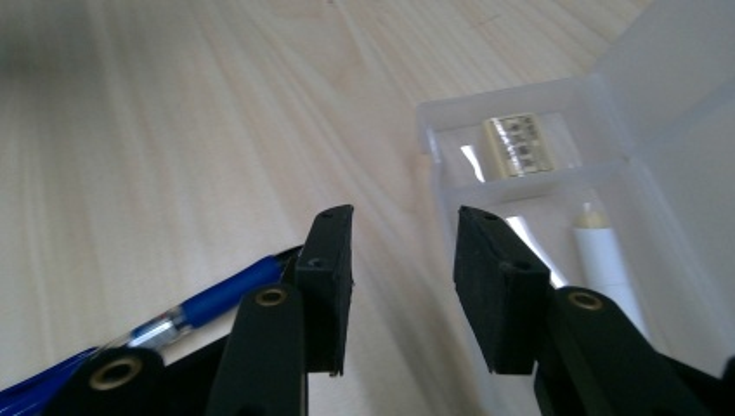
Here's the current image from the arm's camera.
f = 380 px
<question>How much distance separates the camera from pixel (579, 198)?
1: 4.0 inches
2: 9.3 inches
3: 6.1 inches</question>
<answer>3</answer>
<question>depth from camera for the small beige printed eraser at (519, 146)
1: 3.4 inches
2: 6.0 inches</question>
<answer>2</answer>
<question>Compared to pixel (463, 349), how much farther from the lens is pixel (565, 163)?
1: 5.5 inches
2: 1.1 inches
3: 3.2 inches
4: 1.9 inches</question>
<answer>2</answer>
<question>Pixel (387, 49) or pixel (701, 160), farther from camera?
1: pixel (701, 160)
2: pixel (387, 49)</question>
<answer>2</answer>
